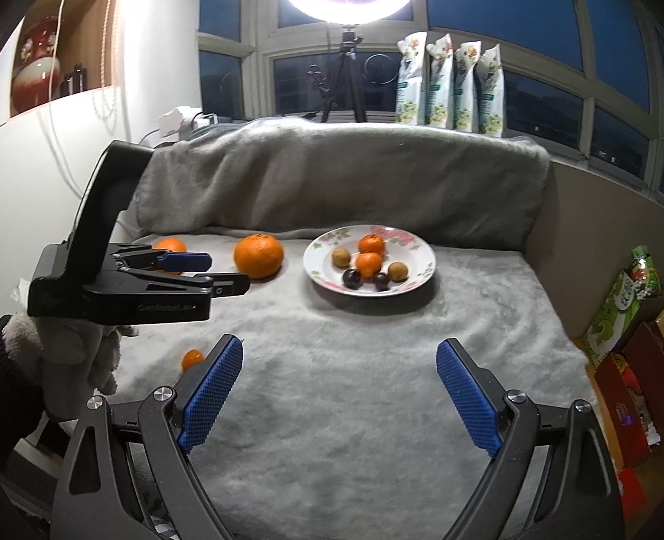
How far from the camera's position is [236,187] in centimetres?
44.1

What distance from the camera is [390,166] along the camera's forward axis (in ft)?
1.25

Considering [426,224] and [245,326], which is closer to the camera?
[245,326]

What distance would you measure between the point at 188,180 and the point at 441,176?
46.3cm

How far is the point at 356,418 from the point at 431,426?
6.4 cm

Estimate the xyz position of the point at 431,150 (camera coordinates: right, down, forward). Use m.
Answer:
(0.149, -0.179, 0.354)

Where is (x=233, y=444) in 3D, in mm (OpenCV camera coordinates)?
(-82, 144, 175)

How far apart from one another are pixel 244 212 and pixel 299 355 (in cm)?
32.5

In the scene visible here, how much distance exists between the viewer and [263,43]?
0.83 m

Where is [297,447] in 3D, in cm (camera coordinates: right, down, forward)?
(-2.8, 14.0, 17.7)

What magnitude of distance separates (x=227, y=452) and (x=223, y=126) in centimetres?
49.0

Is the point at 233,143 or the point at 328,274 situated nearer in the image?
the point at 328,274

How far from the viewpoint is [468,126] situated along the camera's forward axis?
0.45 meters

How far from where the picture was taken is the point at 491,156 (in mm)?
332

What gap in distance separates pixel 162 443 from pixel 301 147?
1.344ft

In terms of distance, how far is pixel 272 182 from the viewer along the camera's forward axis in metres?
0.43

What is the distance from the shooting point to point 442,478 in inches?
5.60

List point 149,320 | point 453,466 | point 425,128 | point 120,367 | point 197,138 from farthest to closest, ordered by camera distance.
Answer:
point 197,138
point 425,128
point 120,367
point 453,466
point 149,320

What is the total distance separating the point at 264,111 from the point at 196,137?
0.79m

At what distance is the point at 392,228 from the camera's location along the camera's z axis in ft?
1.37

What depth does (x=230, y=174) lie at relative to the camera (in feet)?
1.39

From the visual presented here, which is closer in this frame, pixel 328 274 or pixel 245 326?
pixel 245 326

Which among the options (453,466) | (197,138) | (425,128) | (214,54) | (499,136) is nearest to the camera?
(453,466)
